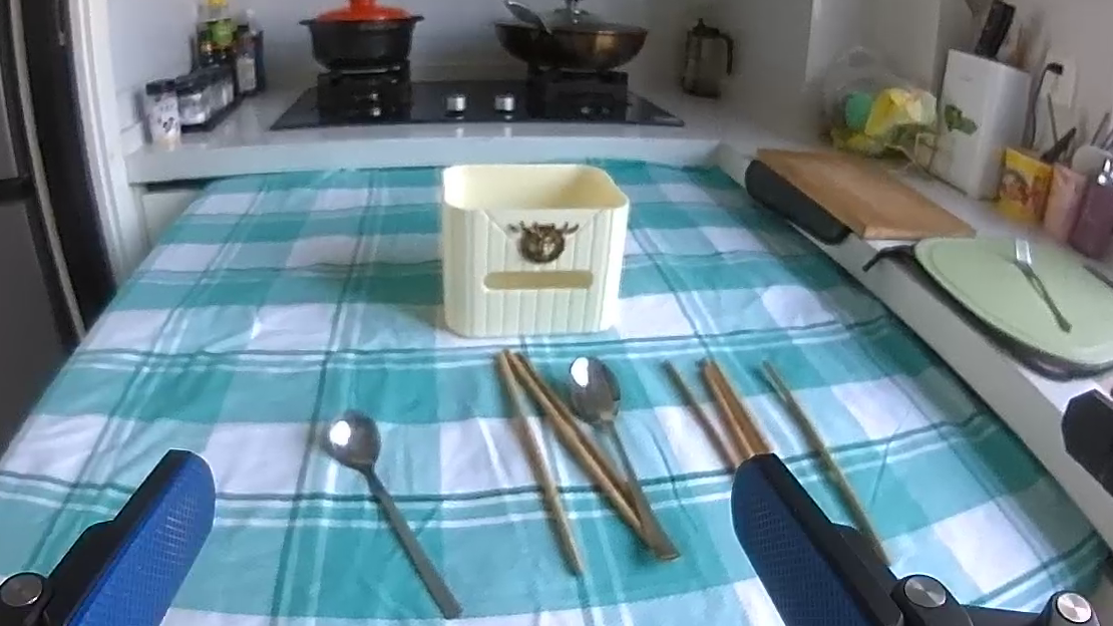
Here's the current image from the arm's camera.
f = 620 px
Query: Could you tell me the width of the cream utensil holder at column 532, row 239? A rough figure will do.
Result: 16 cm.
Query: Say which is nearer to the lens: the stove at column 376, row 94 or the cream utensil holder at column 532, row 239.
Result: The cream utensil holder.
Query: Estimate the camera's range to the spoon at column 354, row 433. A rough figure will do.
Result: 42 cm.
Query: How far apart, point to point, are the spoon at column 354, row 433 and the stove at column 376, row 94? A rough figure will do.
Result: 88 cm.
